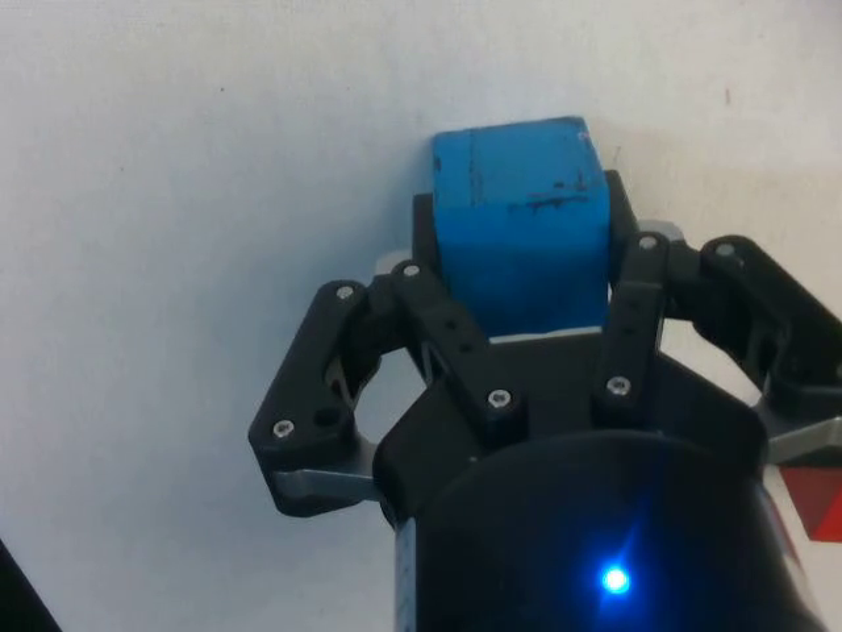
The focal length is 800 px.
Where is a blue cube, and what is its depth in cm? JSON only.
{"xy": [516, 186], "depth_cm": 22.9}
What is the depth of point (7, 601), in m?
0.433
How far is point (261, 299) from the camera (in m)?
0.308
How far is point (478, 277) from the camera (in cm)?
23.5
